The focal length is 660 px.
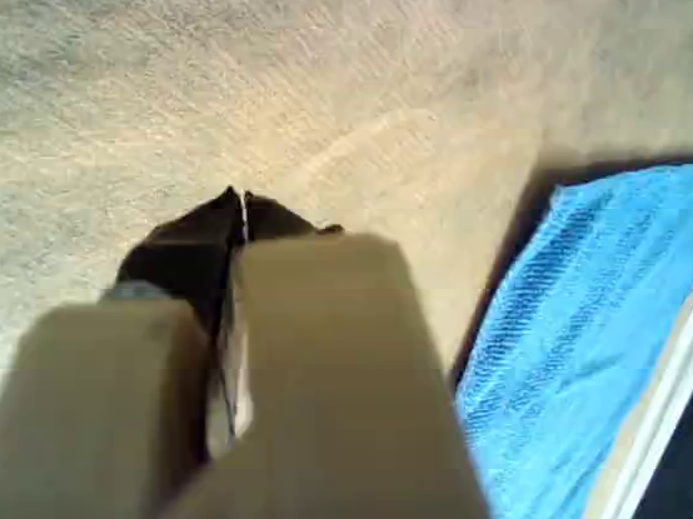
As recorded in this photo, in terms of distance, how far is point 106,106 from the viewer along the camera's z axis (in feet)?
0.29

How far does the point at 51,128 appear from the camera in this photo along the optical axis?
0.276 ft

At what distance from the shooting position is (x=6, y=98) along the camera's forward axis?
0.08 m

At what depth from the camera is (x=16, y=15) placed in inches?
3.04
